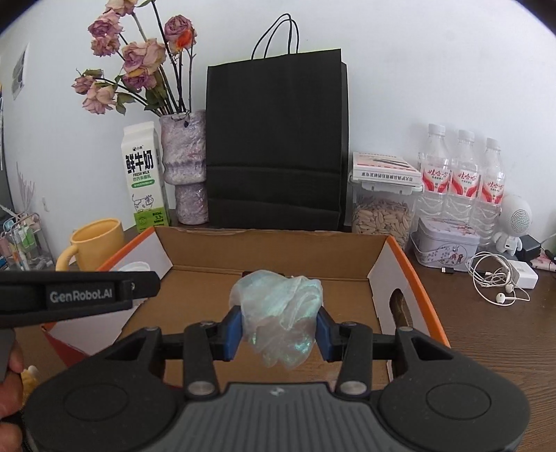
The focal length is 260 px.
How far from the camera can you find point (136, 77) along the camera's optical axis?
32.6 centimetres

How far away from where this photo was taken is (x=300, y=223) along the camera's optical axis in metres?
0.442

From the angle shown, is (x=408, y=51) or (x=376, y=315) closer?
(x=376, y=315)

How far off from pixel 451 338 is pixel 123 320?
0.376m

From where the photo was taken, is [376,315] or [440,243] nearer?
[376,315]

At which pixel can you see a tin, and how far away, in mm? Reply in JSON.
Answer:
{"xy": [447, 245], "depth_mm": 343}

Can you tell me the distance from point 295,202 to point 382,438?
410 mm

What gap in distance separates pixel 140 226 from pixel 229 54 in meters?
0.426

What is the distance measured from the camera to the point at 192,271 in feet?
1.197

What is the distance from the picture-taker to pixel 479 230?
38.1 centimetres

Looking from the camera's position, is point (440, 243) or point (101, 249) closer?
point (101, 249)

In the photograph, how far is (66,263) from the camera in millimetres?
280

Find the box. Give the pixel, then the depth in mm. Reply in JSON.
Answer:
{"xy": [271, 249], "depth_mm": 334}

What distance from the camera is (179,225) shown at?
0.539 m

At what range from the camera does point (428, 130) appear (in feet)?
1.214

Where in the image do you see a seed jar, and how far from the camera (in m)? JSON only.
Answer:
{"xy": [381, 216], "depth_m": 0.380}

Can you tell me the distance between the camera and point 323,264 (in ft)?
1.096

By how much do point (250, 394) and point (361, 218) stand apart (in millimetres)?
377

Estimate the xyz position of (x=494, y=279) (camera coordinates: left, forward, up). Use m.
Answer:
(-0.355, 0.312, -0.046)

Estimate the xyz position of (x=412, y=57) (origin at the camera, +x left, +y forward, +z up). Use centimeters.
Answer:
(-24.9, 32.9, 35.9)
